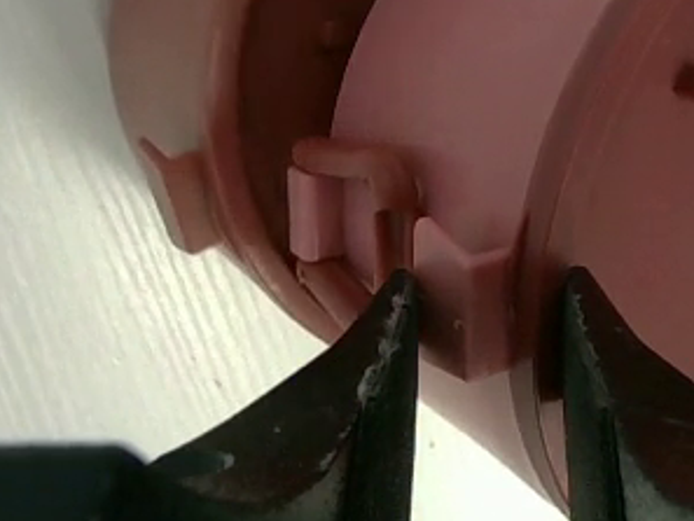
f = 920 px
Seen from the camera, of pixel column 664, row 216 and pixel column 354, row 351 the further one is pixel column 664, row 216.
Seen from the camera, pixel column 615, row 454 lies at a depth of eight centimetres.
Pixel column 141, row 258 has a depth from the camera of twenty-nine centimetres.
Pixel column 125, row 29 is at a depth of twenty-five centimetres.
